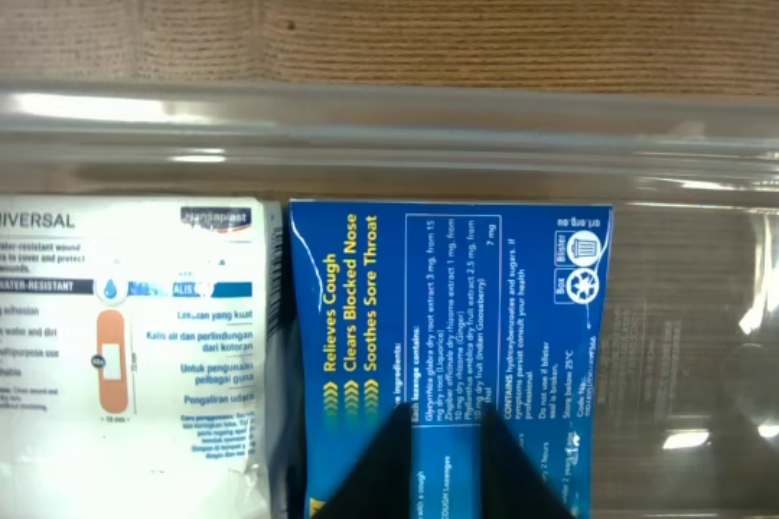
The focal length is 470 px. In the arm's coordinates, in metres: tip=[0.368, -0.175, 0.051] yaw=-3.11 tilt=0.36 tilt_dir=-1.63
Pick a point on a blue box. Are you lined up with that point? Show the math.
Blue box: pixel (450, 290)
Where the gripper would land: (443, 385)
Error right in the picture ~ 0.002 m
Error up in the picture ~ 0.024 m
Picture right, in the arm's axes = (cos(yaw), sin(yaw)) = (cos(-3.11), sin(-3.11)) = (-1.000, -0.032)
Picture up, in the arm's axes = (-sin(yaw), cos(yaw)) = (0.032, -1.000)
Move = error right * picture right + error up * picture up = 0.002 * (-1.000, -0.032) + 0.024 * (0.032, -1.000) = (-0.001, -0.024) m
Goal = tip + move = (0.368, -0.175) + (-0.001, -0.024) = (0.367, -0.199) m
Distance to move = sqrt((-0.001)**2 + (-0.024)**2) = 0.024 m
Lined up (within 0.02 m)? 0.024 >= 0.02, so no
